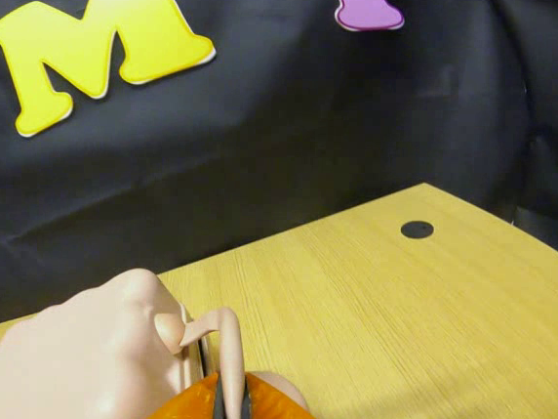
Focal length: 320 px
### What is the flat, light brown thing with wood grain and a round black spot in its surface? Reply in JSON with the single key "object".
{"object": "table"}

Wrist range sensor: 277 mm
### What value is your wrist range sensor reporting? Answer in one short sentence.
My wrist range sensor reads 277 mm.

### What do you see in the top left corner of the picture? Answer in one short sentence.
It is a yellow letter M.

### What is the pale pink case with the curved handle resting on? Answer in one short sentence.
It is resting on a wooden table.

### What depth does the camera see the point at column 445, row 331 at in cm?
27.0 centimeters

